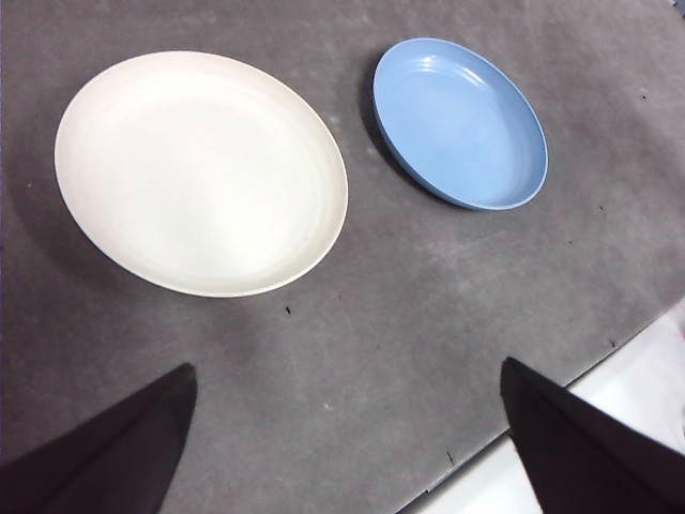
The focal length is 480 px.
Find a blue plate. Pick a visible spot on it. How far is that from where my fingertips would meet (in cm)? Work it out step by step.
Where the fingertips would meet: pixel (354, 374), depth ≈ 12.3 cm
Blue plate: pixel (460, 120), depth ≈ 50.7 cm
Ahead = object depth - fingertip depth = 50.7 - 12.3 = 38.4 cm
Right of the fingertips ≈ 11.4 cm
Down from the fingertips ≈ -17.3 cm
Distance = √(ahead² + right² + down²) = √(38.4² + 11.4² + (-17.3)²) = 43.6 cm
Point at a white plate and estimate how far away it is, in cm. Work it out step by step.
Position in the image: (200, 172)
Opposite edges: (56, 174), (346, 174)
Apparent size = 346 - 56 = 290 px
Real size ≈ 20.2 cm
Distance = focal length · real size / apparent size = 480 · 20.2 / 290 = 33.4 cm
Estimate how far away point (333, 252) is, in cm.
38.9
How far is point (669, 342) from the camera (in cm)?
50.3
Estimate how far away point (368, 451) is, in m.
0.33
